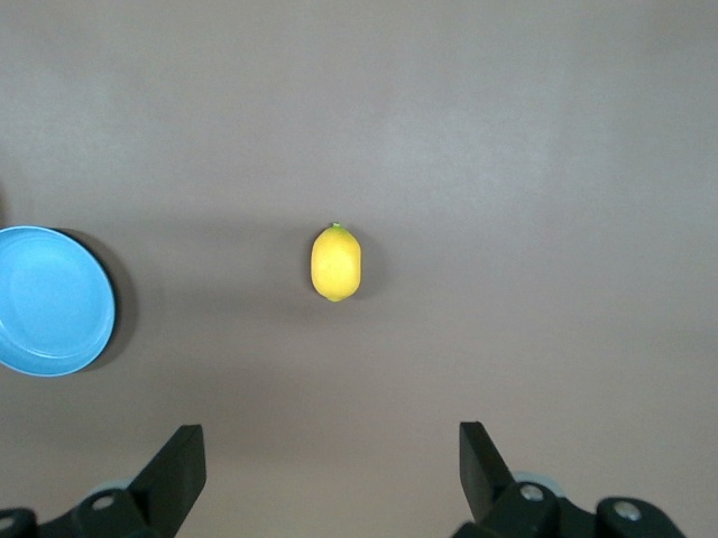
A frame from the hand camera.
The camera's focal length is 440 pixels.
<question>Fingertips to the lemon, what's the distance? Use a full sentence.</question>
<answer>The straight-line distance between the gripper tips and the lemon is 335mm.</answer>
